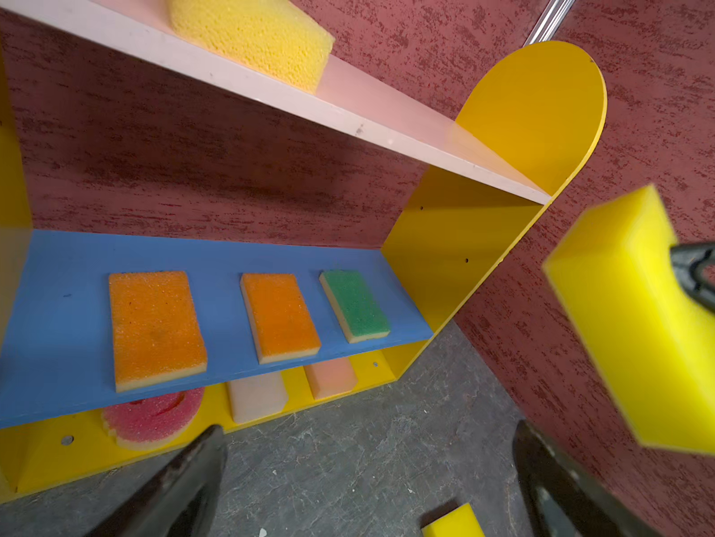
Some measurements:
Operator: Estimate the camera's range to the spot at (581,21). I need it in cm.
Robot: about 64.0 cm
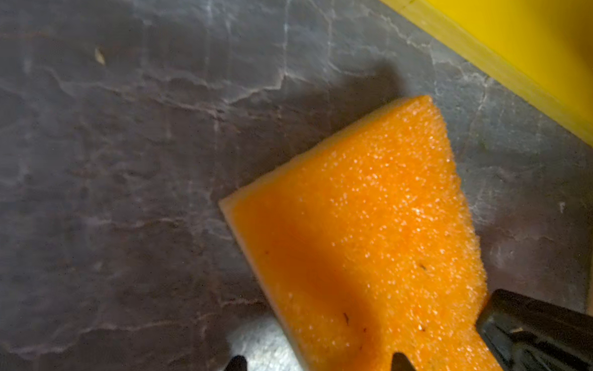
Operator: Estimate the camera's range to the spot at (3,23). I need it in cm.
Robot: about 7.7 cm
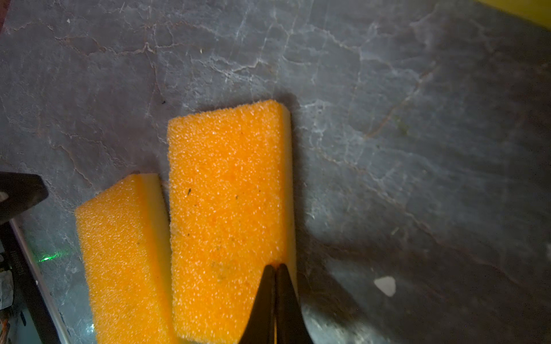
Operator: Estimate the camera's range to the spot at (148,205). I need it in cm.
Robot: about 13.3 cm
